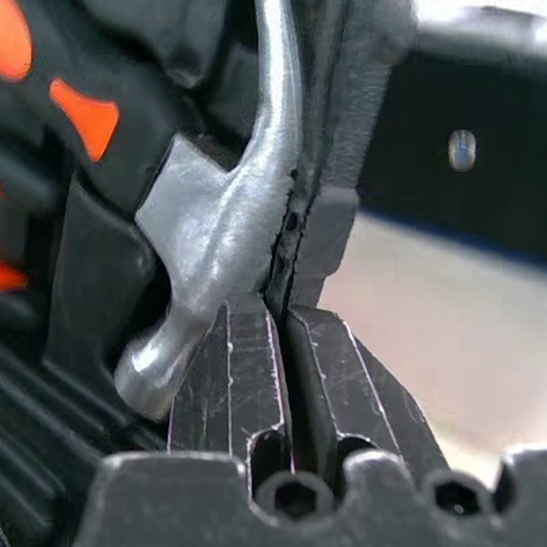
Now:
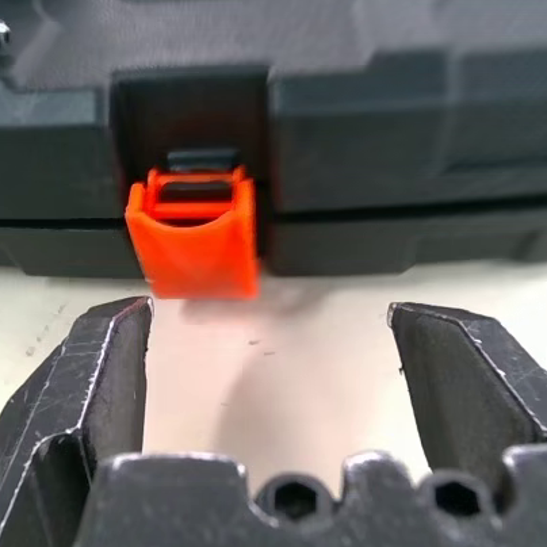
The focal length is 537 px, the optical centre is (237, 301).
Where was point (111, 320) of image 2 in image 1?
on the gripper
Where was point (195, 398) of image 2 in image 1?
out of view
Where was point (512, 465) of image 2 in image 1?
on the gripper
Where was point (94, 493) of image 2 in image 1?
on the gripper
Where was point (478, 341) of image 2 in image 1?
on the gripper
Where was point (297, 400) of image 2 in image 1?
out of view
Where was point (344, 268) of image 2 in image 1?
out of view
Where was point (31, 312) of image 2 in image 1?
out of view
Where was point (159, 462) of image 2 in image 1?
on the gripper
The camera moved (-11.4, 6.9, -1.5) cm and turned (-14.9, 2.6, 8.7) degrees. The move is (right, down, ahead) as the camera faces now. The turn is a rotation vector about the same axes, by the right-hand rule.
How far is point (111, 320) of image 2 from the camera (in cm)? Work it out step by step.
Match in image 1: it moves with the camera, so can't triangulate
Depth ≈ 8.1 cm
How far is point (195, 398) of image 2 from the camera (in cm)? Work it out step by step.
Match in image 1: out of view, so can't triangulate
Depth ≈ 13.3 cm
